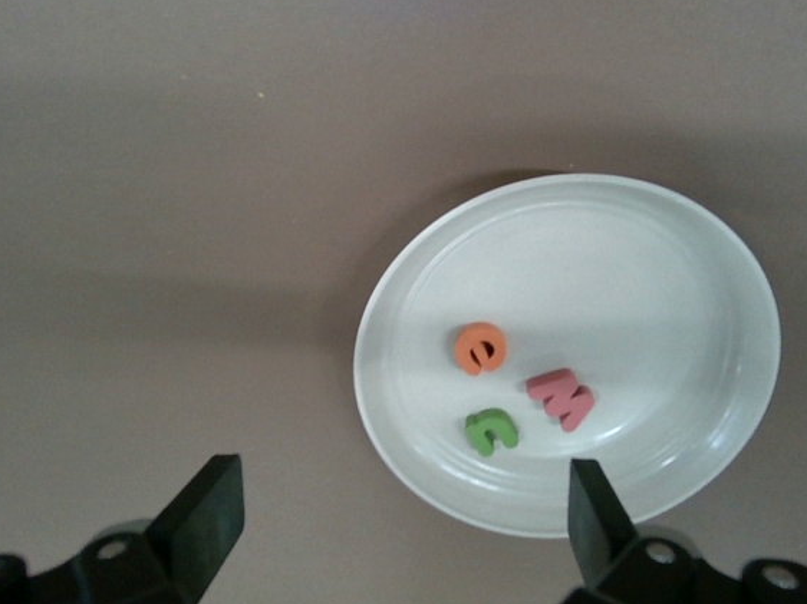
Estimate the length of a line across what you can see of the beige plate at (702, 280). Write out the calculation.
True span ≈ 19.5 cm
Edge pixels: (357, 396), (778, 312)
Apparent span = √((778 − 357)² + (396 − 312)²) = 429 px
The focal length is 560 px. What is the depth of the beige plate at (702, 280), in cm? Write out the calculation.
Depth = focal length × true span / apparent span = 560 × 19.5 / 429 = 25.5 cm
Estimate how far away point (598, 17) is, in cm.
22.6
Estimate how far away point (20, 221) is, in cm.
26.5
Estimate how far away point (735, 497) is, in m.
0.317
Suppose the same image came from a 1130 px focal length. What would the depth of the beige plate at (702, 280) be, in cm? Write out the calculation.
Depth = focal length × true span / apparent span = 1130 × 19.5 / 429 = 51.4 cm
